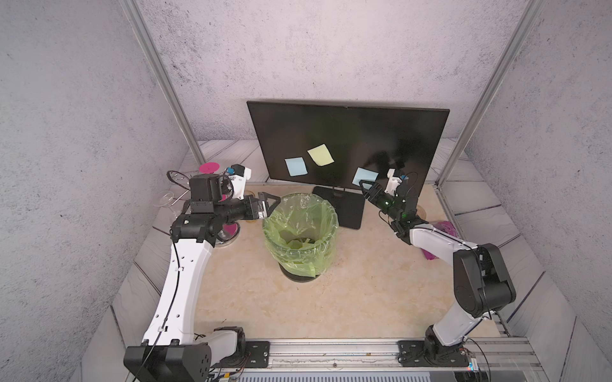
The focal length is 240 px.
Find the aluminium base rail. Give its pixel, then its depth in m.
(521, 352), 0.758 m
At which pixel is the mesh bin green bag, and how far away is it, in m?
(300, 229), 0.892 m
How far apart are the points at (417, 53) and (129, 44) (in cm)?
91.8
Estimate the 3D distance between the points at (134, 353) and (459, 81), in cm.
117.8
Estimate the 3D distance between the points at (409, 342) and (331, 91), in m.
0.91
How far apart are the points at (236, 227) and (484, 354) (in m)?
0.97
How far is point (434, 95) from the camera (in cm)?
92.8
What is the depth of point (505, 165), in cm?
85.4
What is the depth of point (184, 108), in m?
0.96
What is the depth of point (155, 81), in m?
0.84
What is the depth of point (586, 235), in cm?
59.9
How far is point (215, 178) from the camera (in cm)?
54.5
